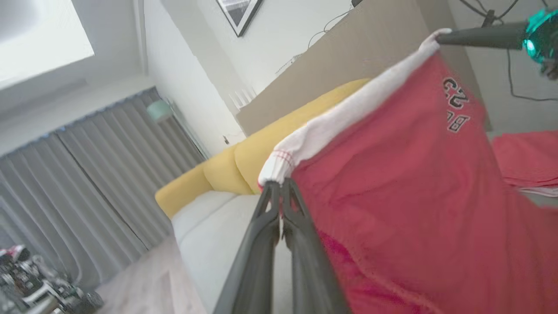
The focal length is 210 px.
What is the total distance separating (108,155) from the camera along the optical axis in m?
3.095

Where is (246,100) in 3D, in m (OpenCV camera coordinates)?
(-0.300, -0.592, 1.923)

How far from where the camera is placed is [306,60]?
39.71 inches

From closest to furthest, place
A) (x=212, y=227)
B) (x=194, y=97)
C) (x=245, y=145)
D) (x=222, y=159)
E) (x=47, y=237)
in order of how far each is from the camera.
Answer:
(x=212, y=227) → (x=245, y=145) → (x=222, y=159) → (x=194, y=97) → (x=47, y=237)

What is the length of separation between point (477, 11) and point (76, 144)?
166.43 inches

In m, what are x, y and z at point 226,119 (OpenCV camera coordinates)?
(-0.514, -0.455, 2.072)

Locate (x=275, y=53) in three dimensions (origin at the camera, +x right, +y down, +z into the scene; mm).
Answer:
(-25, -798, 1500)

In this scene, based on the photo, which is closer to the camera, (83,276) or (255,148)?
(255,148)

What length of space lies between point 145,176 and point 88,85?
4.993 feet

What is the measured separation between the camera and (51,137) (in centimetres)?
279.0

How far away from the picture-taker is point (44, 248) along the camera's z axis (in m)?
2.644

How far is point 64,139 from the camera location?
2.865 m

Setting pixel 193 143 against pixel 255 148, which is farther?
pixel 193 143

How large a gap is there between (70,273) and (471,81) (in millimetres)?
4455

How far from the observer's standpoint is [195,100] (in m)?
2.430

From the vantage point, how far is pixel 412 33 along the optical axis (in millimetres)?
659

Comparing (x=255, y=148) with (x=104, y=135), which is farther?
(x=104, y=135)

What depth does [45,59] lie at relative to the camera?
2050mm

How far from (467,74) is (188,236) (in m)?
1.587

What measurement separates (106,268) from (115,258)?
0.532 ft

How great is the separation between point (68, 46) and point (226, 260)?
2883mm

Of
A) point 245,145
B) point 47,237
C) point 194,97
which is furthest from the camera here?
point 47,237

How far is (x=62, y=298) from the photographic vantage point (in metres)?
1.909
